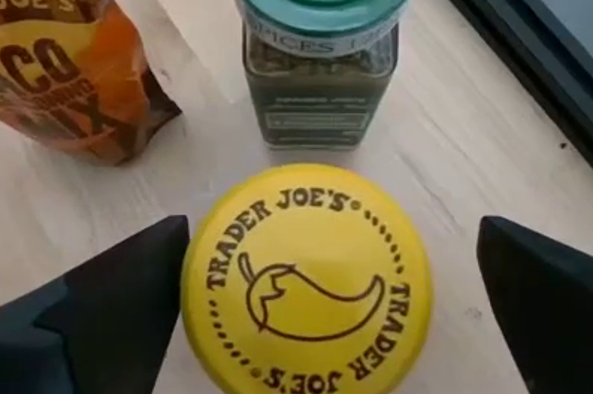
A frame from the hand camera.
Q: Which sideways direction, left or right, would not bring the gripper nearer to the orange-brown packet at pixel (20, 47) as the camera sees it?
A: right
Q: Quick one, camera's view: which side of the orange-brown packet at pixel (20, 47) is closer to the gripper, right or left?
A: right
